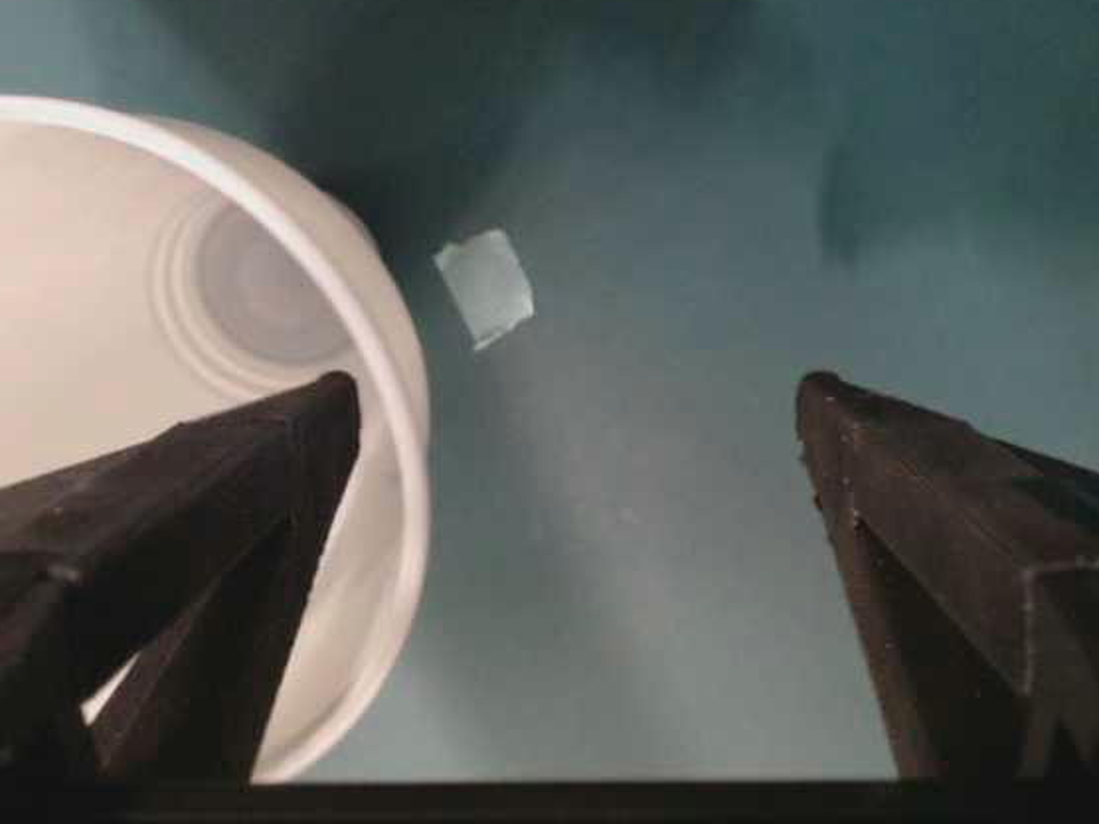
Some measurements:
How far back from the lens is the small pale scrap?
approx. 19.2 cm
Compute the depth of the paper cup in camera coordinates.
approx. 17.7 cm
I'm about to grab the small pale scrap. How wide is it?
approx. 1.3 cm
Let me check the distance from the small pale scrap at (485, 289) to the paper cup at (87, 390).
approx. 6.0 cm
